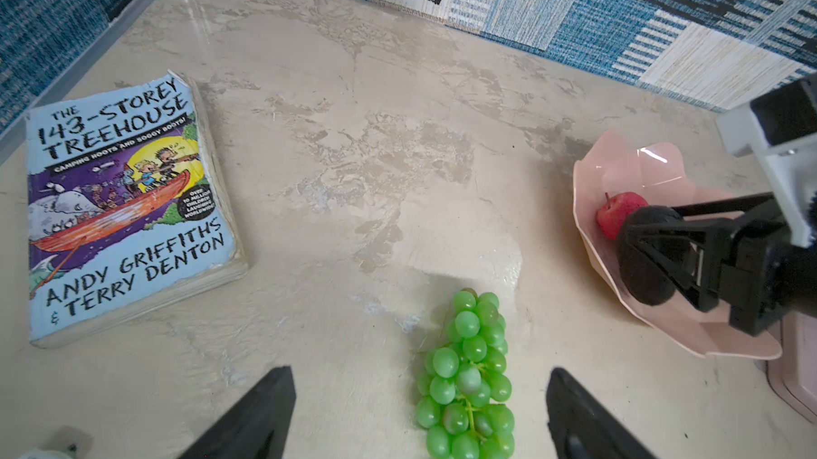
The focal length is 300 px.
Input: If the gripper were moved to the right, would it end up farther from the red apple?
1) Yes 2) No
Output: 2
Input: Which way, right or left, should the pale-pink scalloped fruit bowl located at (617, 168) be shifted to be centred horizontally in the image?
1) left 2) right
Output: 1
